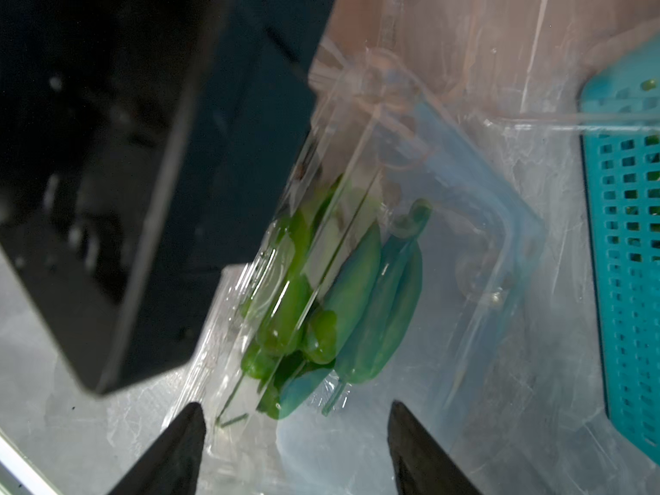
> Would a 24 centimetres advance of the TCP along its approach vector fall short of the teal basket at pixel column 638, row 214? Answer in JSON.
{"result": false}
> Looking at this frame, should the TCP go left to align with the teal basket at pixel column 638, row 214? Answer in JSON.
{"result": false}
